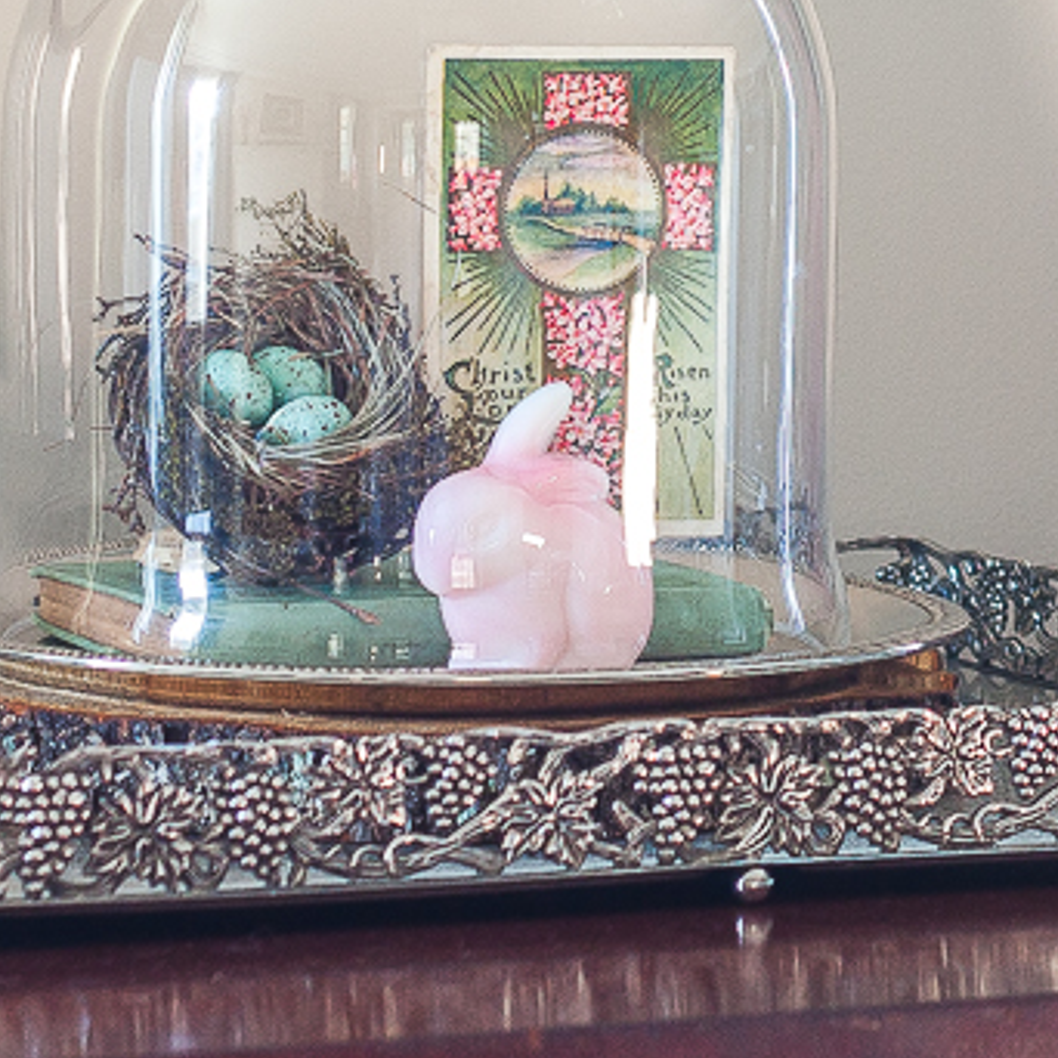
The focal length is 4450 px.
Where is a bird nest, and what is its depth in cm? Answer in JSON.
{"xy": [233, 456], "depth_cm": 120.4}
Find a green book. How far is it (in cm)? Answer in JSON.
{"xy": [354, 617], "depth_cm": 118.9}
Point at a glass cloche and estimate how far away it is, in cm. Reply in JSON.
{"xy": [422, 205], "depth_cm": 121.9}
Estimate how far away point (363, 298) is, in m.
1.21
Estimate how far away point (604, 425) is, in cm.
121.6
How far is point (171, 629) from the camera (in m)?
1.20
